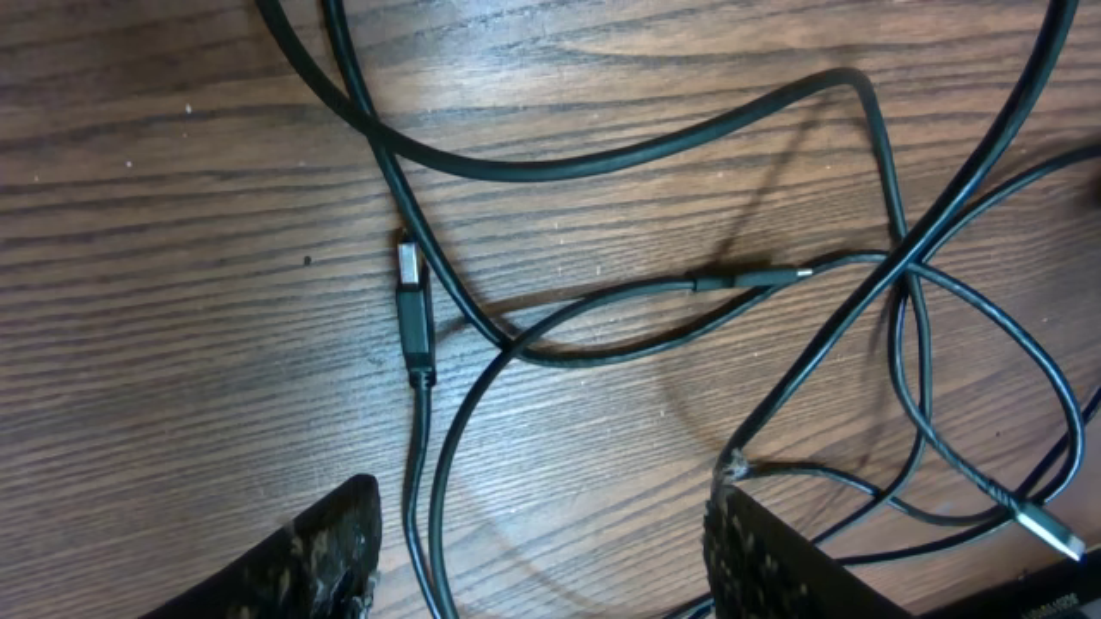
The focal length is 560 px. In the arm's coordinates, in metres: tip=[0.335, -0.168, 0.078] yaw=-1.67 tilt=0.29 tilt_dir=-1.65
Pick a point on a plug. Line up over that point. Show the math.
Plug: pixel (410, 310)
Spot straight below the gripper: (470, 306)
Gap right in the picture ≈ -0.017 m
Gap up in the picture ≈ 0.001 m
Picture right, in the arm's axes = (cos(yaw), sin(yaw)) = (cos(-1.67), sin(-1.67)) = (-0.099, -0.995)
Picture up, in the arm's axes = (-sin(yaw), cos(yaw)) = (0.995, -0.099)
Move = gap right * picture right + gap up * picture up = -0.017 * (-0.099, -0.995) + 0.001 * (0.995, -0.099) = (0.003, 0.017) m
New position = tip + move = (0.335, -0.168) + (0.003, 0.017) = (0.338, -0.151) m
Distance to move = sqrt(0.003^2 + 0.017^2) = 0.017 m
Lined up before moving (within 0.02 m)? 0.017 < 0.02, so yes
